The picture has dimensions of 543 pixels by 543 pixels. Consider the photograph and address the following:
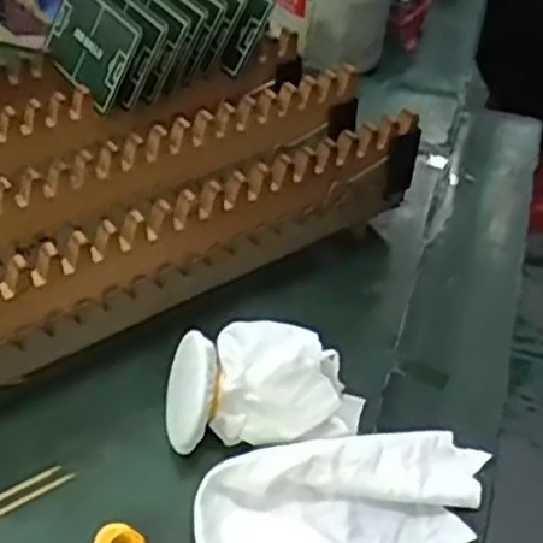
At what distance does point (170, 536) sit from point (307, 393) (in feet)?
0.282

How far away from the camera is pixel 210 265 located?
1.361 feet

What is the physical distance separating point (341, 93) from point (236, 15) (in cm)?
7.6

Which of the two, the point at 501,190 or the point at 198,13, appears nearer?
the point at 198,13

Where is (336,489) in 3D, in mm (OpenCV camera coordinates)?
(28, 95, 354)

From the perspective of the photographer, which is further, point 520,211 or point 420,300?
point 520,211

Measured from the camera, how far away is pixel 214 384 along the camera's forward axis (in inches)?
14.11

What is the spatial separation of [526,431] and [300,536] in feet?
3.443

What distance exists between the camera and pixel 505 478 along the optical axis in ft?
4.028

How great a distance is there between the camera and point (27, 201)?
1.304ft

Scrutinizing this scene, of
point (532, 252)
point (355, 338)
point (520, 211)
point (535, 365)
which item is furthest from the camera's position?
point (532, 252)

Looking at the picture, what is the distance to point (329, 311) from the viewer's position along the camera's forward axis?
448 mm

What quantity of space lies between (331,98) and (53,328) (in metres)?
0.216

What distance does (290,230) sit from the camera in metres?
0.436

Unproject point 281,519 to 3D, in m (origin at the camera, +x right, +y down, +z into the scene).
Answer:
(0.004, 0.107, 0.350)

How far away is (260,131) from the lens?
460mm

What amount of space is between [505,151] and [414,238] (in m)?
0.137

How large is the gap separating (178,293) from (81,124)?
0.118 metres

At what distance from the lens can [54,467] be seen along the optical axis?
363 mm

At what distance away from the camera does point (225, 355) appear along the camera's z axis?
366 millimetres

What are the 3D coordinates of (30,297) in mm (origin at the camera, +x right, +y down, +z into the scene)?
(-106, 12, 359)

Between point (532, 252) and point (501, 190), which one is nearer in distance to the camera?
point (501, 190)

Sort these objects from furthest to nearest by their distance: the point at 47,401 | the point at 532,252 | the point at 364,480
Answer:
the point at 532,252 > the point at 47,401 > the point at 364,480
